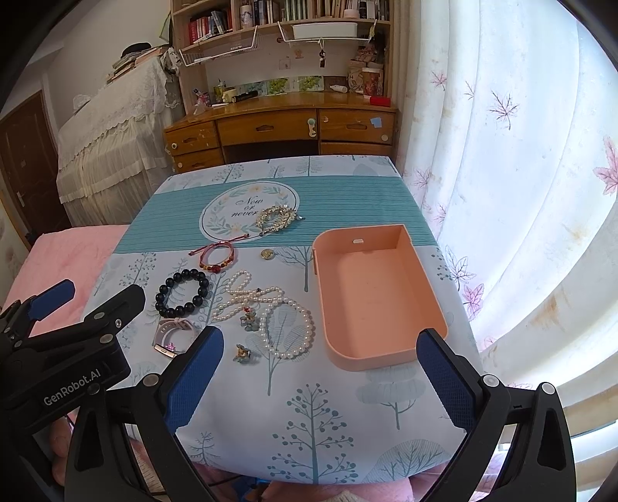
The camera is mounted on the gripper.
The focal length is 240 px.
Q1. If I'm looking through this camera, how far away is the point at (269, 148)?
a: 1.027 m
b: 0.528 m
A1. a

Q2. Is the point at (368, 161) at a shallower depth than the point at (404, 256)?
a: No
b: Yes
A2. a

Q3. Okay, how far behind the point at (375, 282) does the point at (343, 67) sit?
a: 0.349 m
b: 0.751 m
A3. b

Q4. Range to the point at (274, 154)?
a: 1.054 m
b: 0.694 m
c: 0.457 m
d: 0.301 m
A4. a

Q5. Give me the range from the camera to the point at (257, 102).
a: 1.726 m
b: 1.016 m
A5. b

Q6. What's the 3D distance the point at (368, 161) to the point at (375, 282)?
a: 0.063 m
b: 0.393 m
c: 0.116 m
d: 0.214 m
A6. b

